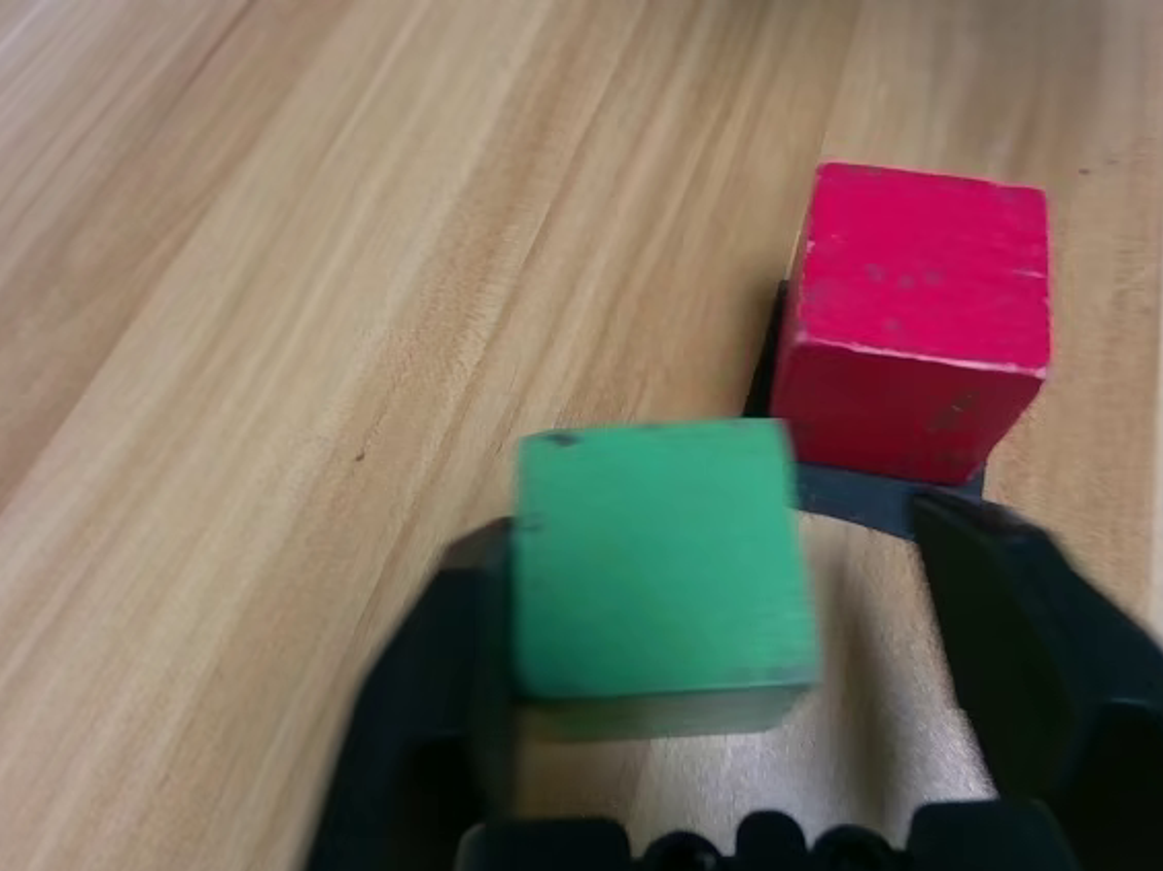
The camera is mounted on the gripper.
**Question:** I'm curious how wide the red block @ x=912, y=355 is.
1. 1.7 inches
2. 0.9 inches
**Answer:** 1.

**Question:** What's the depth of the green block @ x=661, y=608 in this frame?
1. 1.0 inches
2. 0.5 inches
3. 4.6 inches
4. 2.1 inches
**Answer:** 3.

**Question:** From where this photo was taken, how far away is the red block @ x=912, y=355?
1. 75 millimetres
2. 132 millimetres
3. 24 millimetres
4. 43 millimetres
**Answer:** 2.

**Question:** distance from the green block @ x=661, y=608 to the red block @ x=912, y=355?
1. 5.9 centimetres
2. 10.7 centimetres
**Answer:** 1.

